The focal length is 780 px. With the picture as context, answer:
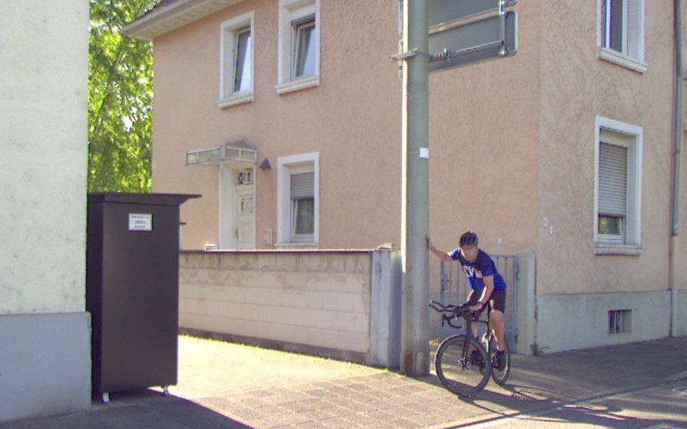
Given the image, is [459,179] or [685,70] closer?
[459,179]

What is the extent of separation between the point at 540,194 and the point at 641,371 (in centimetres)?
297

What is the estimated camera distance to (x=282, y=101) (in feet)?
55.6

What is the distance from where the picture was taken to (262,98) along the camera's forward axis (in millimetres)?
17448

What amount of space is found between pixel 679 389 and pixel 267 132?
1018 cm

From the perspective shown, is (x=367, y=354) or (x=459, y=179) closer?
(x=367, y=354)

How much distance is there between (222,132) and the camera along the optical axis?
18.5 m

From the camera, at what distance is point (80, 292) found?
6989 millimetres

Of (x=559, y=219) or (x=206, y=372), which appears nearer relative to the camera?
(x=206, y=372)

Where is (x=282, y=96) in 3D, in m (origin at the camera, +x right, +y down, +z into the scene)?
(-1.36, -2.44, 16.97)

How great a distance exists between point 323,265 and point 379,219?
4.14 meters

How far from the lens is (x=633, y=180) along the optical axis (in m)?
14.9

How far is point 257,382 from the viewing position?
847 cm

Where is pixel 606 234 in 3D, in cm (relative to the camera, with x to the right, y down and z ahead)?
(466, 37, 1434)

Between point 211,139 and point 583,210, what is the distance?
923cm

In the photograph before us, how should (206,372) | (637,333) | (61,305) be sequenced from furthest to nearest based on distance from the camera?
1. (637,333)
2. (206,372)
3. (61,305)

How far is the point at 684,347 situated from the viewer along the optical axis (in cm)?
1316

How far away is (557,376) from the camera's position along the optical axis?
10201 mm

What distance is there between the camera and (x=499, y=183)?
13.0 m

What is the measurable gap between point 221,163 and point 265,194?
1.89 m

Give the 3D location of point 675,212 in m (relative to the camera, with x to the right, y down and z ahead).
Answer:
(6.39, -0.02, 15.73)

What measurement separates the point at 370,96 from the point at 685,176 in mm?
6461

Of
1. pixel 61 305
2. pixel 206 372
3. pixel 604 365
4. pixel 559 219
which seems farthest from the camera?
pixel 559 219
